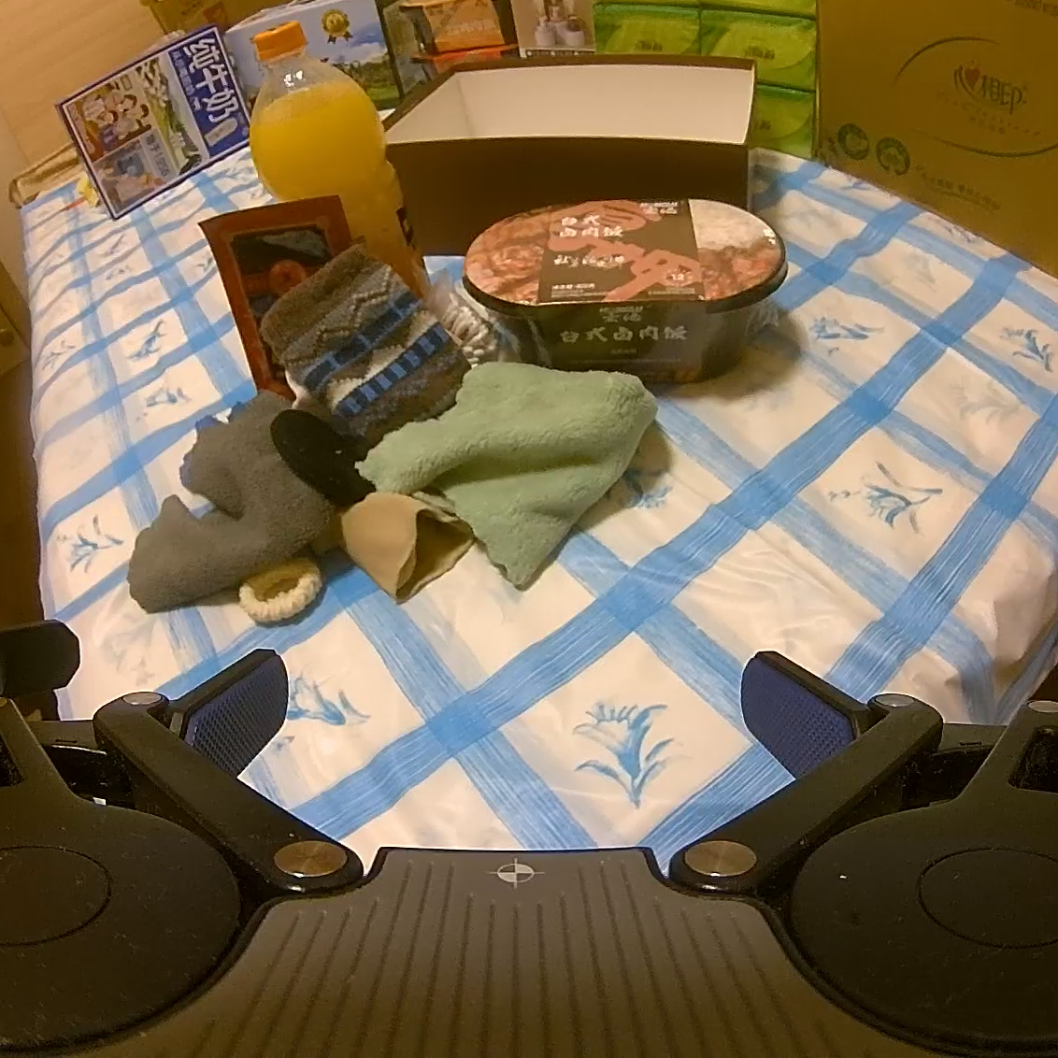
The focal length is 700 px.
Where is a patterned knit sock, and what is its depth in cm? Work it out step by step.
Pixel: (367, 339)
Edge pixels: (315, 396), (419, 302)
Size in the image = √((419 − 315)² + (396 − 302)²) = 140 px
True size ≈ 8.7 cm
Depth = focal length × true size / size in the image = 700 × 8.7 / 140 = 43.5 cm
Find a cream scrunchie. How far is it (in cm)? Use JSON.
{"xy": [280, 592], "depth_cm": 39.5}
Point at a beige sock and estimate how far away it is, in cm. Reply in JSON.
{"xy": [395, 540], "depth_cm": 38.3}
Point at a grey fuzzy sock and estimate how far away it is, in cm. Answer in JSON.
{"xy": [236, 498], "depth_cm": 42.1}
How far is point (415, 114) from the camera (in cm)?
63.6
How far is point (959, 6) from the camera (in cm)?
38.5
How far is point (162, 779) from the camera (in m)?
0.068
